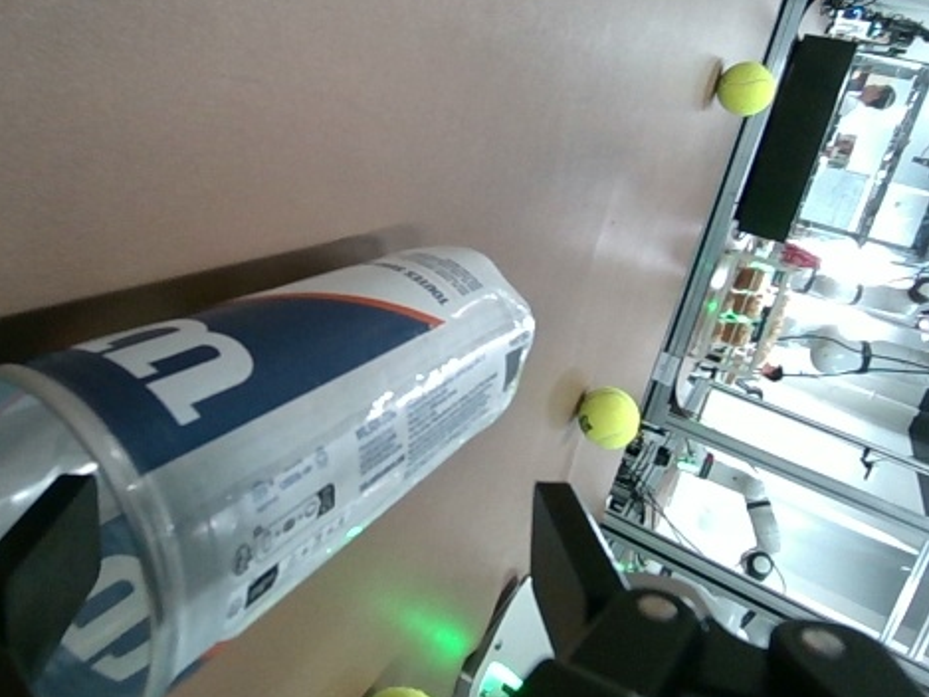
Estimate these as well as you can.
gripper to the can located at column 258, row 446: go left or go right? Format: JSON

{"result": "left"}

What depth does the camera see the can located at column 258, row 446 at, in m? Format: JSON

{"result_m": 0.162}

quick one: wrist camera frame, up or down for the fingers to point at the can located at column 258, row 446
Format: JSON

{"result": "up"}

